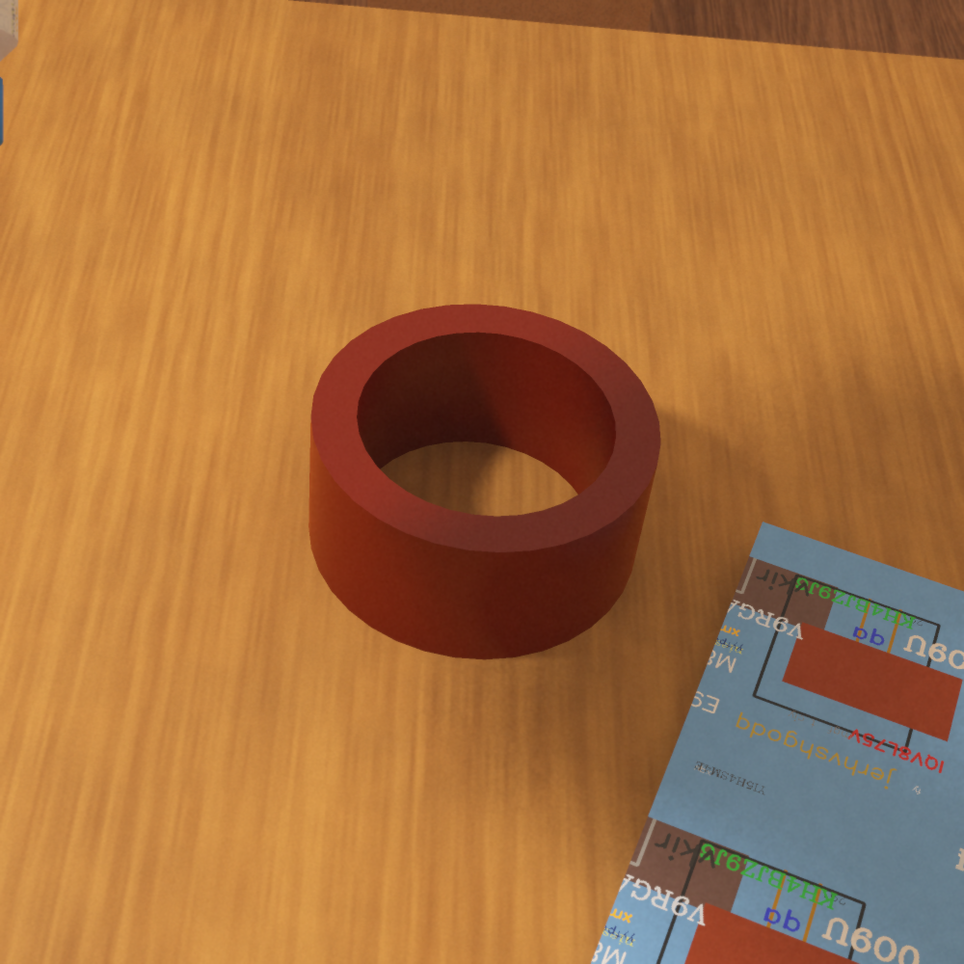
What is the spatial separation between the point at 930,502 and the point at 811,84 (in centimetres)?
24.3

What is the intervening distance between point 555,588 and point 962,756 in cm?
12.2

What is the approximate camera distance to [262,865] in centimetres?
43.4

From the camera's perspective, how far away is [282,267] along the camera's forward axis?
59.9 cm

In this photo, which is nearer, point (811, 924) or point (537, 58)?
point (811, 924)

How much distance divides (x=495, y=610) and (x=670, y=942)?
0.345 ft

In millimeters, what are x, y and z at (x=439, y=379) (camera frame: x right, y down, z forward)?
(-13, -32, 523)

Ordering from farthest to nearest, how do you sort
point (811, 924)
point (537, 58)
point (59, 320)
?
point (537, 58) > point (59, 320) > point (811, 924)

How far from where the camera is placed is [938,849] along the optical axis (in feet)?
1.444

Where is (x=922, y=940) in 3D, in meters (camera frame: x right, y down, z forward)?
(0.111, 0.116, 0.421)

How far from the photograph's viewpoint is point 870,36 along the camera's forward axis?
2214mm

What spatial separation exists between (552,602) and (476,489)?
0.231 feet

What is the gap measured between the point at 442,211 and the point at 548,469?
0.137 meters

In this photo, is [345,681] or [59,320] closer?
[345,681]

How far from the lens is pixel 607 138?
2.203 ft

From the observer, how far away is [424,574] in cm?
46.2

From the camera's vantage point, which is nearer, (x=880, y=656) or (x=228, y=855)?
(x=228, y=855)

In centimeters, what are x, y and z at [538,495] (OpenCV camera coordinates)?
(1.8, 0.4, 53.3)

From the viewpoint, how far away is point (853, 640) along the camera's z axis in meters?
0.487

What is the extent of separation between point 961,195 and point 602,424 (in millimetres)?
245

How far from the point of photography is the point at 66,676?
46.9cm

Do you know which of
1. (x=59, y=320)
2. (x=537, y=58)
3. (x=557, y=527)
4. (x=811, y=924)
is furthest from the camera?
(x=537, y=58)

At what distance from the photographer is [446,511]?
46.0 cm
